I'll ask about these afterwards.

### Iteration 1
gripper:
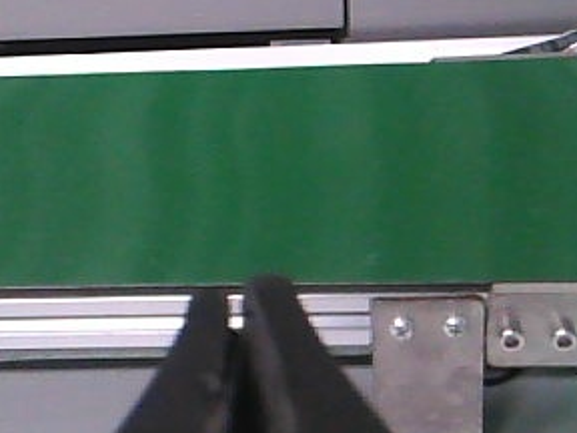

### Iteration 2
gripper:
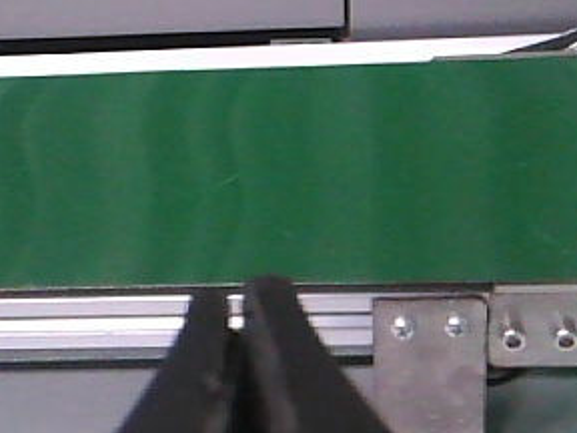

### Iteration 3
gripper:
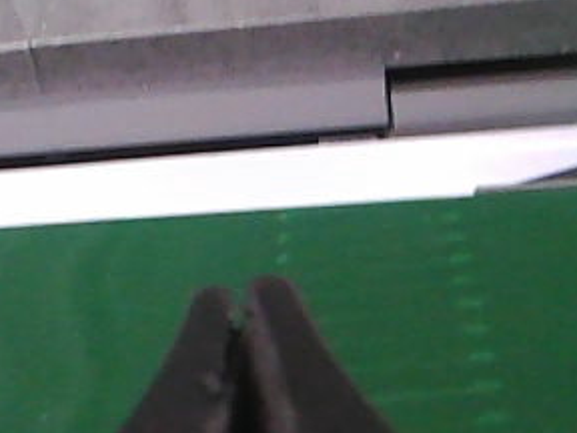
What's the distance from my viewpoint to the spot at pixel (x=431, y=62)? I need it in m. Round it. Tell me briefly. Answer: 0.61 meters or so.
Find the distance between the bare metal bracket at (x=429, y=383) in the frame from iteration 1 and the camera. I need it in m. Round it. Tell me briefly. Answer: Estimated at 0.32 meters.
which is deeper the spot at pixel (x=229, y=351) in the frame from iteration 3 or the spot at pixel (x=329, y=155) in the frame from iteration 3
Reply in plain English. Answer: Probably the spot at pixel (x=329, y=155) in the frame from iteration 3.
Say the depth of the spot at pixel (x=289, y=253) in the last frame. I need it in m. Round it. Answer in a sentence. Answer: Its depth is about 0.44 meters.
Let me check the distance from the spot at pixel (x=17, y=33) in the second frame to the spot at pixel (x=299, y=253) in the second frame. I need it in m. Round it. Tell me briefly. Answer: 0.36 meters or so.
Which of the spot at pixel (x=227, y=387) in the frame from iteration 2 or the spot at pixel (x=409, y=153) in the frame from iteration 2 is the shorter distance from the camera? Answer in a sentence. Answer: The spot at pixel (x=227, y=387) in the frame from iteration 2 is the nearer one.
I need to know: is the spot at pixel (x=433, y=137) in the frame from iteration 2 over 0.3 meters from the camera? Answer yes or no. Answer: yes
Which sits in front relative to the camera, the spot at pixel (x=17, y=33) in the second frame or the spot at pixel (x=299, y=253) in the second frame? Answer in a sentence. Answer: The spot at pixel (x=299, y=253) in the second frame is closest.
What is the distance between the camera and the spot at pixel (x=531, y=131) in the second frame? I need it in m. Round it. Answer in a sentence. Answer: Its depth is about 0.37 meters.
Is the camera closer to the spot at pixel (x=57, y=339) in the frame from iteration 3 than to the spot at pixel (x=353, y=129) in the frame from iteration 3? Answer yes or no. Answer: yes
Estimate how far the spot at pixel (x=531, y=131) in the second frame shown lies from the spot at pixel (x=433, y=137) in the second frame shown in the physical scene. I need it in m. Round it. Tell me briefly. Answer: Around 0.04 meters, point to point.
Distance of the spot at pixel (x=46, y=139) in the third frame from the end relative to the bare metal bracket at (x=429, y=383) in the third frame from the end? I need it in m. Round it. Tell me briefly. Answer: ~0.17 meters
